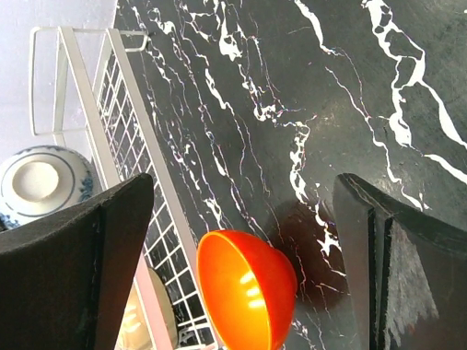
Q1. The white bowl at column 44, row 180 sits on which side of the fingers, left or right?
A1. left

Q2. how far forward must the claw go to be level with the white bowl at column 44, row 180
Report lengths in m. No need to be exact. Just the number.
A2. 0.15

